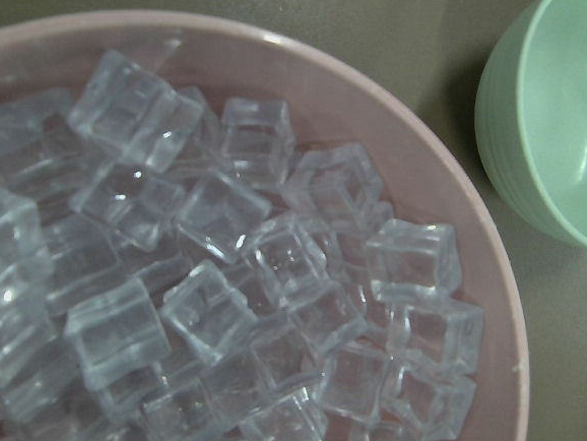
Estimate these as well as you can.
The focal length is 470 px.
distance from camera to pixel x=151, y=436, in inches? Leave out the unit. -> 6.2
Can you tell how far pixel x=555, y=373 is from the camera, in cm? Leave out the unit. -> 27.7
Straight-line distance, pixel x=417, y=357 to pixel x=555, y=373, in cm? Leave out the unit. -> 16.4
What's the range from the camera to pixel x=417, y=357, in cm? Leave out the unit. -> 16.3
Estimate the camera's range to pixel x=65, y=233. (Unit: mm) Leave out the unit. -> 134
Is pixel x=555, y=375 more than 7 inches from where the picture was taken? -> Yes.
